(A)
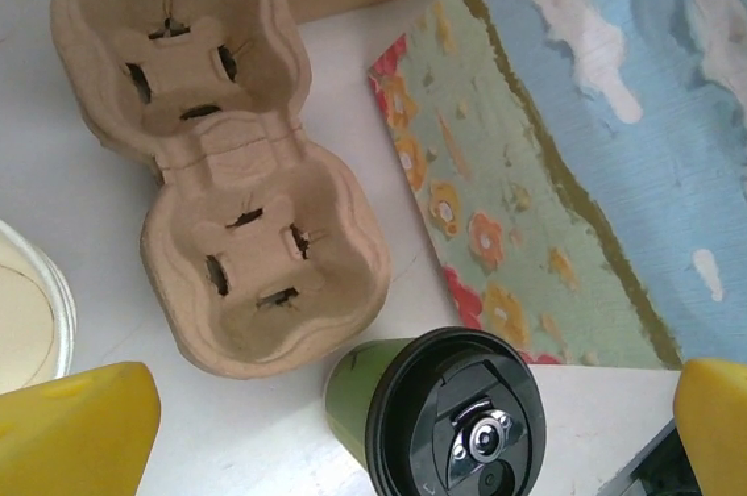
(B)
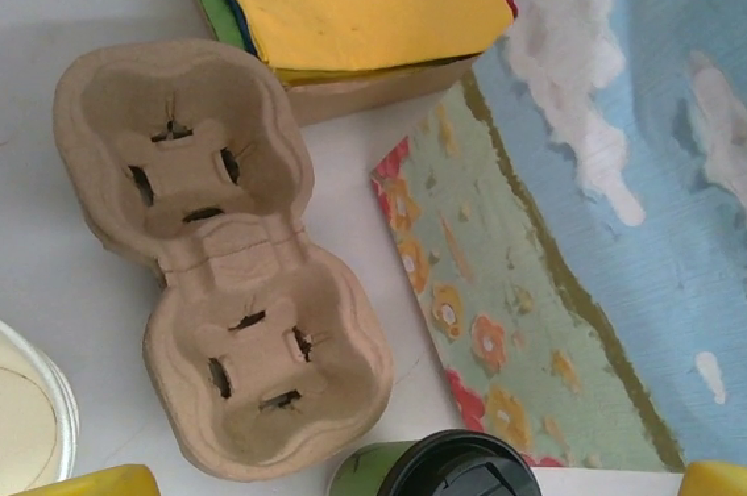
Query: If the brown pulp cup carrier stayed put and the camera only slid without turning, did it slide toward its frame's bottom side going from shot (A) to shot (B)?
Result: No
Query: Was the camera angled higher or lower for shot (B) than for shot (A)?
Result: Higher
